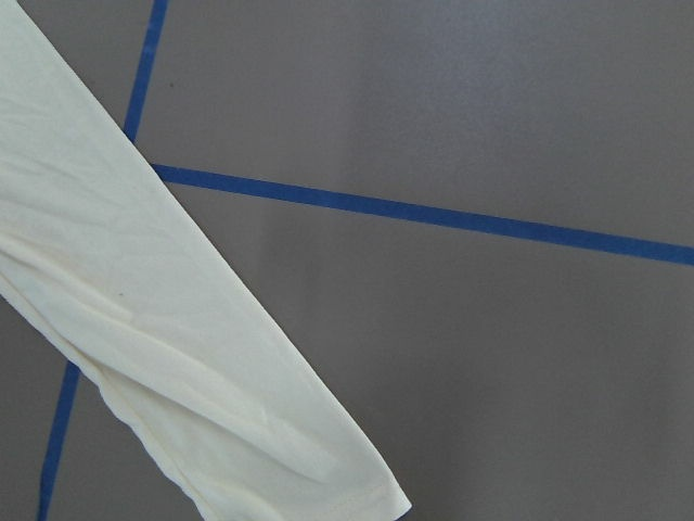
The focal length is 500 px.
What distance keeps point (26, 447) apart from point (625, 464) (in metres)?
0.34

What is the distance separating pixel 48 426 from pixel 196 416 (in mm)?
94

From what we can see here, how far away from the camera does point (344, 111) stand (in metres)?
0.30

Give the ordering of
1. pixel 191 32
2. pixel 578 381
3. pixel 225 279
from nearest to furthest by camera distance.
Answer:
pixel 578 381
pixel 225 279
pixel 191 32

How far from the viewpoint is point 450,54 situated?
30.0cm

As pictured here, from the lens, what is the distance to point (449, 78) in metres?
0.30

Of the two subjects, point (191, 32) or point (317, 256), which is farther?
point (191, 32)

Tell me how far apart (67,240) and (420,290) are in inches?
8.70

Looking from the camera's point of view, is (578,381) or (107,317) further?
(107,317)

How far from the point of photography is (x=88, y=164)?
31.8cm

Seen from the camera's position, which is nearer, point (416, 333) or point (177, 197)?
point (416, 333)

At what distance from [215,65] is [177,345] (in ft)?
0.58

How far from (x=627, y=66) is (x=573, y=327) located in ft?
0.50

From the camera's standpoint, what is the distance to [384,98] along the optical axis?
302mm

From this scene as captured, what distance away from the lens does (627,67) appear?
288 mm

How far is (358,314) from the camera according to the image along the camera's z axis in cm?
29.0

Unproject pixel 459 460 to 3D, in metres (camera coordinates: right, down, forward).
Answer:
(0.061, 0.111, 0.276)

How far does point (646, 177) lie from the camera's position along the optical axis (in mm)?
280

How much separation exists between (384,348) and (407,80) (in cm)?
16.0

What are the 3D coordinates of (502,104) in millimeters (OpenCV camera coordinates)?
(90, -90, 293)

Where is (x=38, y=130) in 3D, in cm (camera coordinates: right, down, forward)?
(-20.2, -8.3, 32.5)

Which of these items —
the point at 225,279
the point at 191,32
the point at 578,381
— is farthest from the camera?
the point at 191,32

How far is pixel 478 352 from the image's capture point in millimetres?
280
